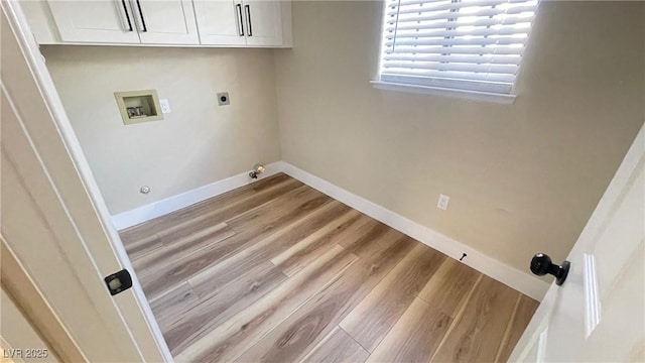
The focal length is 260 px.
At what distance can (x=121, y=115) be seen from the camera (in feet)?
6.35

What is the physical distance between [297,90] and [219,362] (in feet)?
7.15

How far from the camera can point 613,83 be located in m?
1.12

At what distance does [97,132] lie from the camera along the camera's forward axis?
1872 mm

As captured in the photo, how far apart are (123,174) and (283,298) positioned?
161cm

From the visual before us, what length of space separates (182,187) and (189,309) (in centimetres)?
125

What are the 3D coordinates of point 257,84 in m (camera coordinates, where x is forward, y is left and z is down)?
(2.59, 0.64, -0.96)

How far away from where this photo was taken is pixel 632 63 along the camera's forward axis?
107cm

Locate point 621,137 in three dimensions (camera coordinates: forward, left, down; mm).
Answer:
(1158, -1317, -193)

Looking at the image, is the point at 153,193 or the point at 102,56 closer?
the point at 102,56

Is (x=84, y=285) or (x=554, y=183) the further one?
(x=554, y=183)

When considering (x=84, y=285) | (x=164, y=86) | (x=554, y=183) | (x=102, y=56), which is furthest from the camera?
(x=164, y=86)

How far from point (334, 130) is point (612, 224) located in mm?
2012

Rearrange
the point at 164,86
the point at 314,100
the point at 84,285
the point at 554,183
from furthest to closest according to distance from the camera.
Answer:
the point at 314,100, the point at 164,86, the point at 554,183, the point at 84,285

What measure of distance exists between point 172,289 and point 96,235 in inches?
53.0

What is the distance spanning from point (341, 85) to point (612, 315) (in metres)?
2.05

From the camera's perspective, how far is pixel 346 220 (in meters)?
2.32

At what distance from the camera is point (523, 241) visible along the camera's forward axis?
1.57 meters

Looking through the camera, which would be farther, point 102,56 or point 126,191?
point 126,191

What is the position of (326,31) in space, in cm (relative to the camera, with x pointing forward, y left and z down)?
(211, -3, -120)

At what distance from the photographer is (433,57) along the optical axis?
1.62 m

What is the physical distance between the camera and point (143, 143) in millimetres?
2102

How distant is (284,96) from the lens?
2703 millimetres
